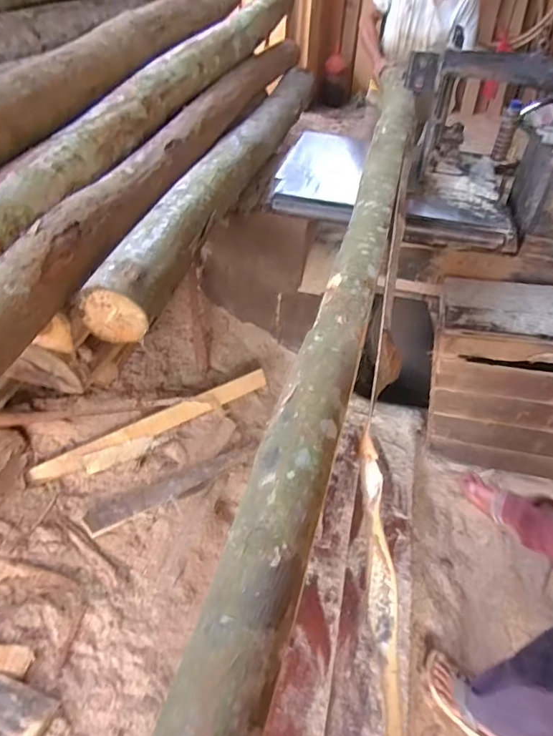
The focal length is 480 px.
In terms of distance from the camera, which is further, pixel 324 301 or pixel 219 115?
pixel 219 115

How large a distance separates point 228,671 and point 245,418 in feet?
4.092

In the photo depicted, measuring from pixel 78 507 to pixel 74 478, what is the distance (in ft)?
0.298

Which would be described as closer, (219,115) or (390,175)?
(390,175)

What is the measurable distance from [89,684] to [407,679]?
796 millimetres

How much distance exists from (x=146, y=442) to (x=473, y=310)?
3.698 ft

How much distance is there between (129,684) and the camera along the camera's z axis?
1.178 metres

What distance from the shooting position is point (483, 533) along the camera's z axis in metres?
1.656

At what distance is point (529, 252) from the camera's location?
1577mm

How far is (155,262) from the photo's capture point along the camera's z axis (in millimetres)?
1047

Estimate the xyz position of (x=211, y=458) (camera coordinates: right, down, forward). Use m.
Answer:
(-0.217, 0.306, 1.624)

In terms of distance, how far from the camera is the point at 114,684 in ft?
3.858

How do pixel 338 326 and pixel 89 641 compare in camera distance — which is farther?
pixel 89 641

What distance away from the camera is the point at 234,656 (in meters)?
0.553

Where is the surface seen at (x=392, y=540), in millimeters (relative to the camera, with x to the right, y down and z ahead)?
(365, 544, 1509)

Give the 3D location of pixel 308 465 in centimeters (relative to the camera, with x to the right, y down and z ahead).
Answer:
(4.9, 14.8, 72.9)

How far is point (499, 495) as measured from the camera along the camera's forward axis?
0.830m

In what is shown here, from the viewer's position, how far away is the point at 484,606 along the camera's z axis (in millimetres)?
1472

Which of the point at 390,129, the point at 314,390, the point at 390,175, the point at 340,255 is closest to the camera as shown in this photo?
the point at 314,390

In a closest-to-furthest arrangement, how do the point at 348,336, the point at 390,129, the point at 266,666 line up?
the point at 266,666, the point at 348,336, the point at 390,129

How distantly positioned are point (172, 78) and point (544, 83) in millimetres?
1139

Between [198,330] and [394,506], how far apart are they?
947 millimetres

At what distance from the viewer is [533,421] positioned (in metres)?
1.584
